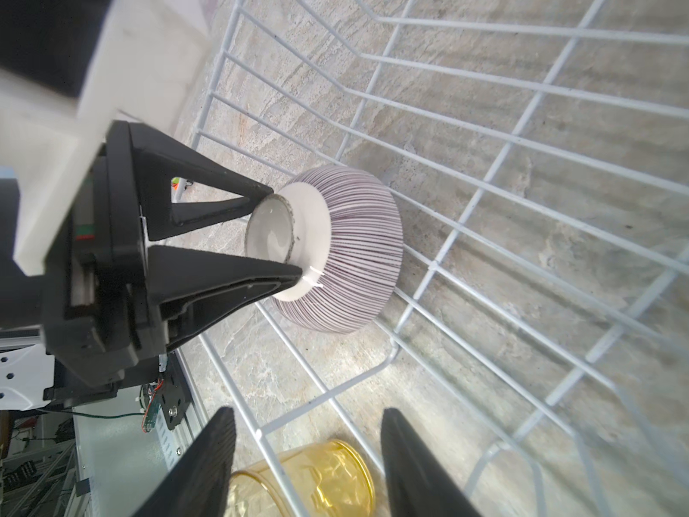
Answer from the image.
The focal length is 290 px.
Which of these is closer to the viewer: the point at (93,467) or the point at (172,225)?
The point at (172,225)
What distance is the point at (11,225) from the camera at?
8.5 cm
Please verify whether the lens is less than 40 cm from the purplish striped bowl at pixel (358,260). True or false?
True
Between the point at (11,225) and the point at (422,438), what's the distance?
24.1 cm
I'm checking: the point at (422,438) further than 29 cm from the camera? True or false?
False
Guess how far the point at (436,66) is from the lens.
21.4 cm
Please tell me the depth of the point at (100,255) as seen from the camera.
9.1 cm
Checking: how far is the point at (78,442) from my camera right now?
67.0 cm
